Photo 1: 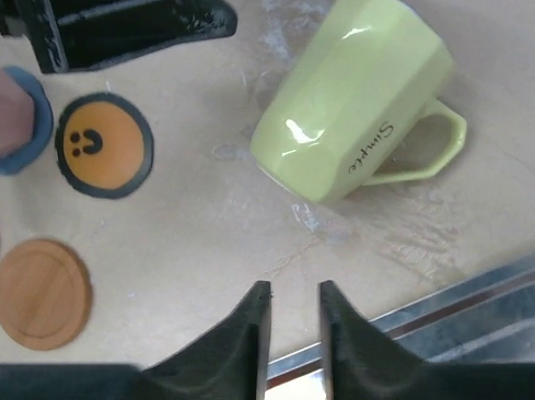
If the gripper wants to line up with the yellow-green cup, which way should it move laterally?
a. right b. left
a.
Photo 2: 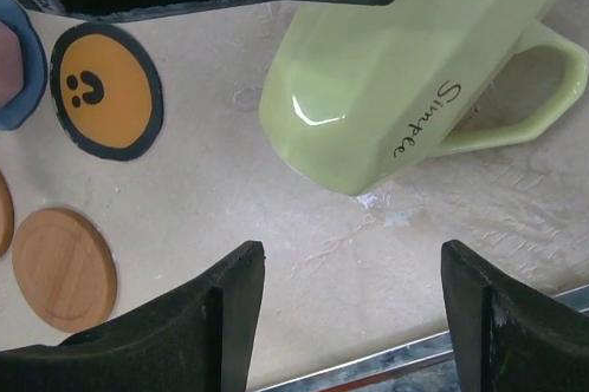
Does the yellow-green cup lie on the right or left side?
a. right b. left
a.
